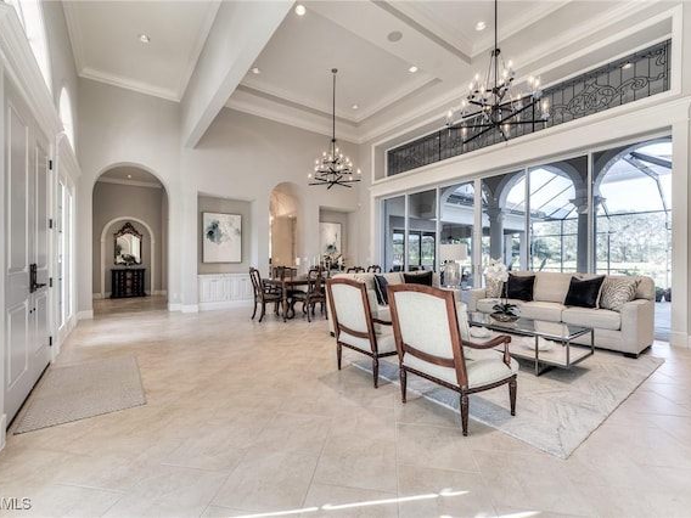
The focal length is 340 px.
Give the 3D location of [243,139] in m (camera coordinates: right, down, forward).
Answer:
(-2.40, -2.81, 7.86)

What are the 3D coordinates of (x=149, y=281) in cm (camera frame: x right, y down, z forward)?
(-618, 70, 1041)

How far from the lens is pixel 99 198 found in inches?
370

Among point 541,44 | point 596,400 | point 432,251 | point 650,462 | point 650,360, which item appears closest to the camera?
point 650,462

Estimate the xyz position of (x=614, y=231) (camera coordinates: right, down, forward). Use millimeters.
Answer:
(4135, -422, 5343)

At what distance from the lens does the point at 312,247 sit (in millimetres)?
8789

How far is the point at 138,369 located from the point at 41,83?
2.77m

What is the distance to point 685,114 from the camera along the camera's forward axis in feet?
14.5

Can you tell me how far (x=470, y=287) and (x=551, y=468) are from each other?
18.4 feet

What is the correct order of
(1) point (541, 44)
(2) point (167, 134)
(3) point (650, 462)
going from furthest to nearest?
(2) point (167, 134), (1) point (541, 44), (3) point (650, 462)

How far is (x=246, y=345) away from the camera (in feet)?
14.5

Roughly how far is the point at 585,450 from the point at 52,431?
3.45 m

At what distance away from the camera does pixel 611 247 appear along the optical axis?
537 cm

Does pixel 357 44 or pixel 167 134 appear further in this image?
pixel 167 134

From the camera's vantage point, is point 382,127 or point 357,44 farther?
point 382,127

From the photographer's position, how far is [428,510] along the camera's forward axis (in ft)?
5.22

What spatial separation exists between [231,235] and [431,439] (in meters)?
7.00

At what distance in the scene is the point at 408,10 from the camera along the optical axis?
4728mm

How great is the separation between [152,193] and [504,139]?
976 cm

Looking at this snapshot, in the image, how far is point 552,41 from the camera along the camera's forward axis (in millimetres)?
5532

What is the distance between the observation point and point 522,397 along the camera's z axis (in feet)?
9.36

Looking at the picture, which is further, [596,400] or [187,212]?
[187,212]

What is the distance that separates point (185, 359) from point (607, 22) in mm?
7328
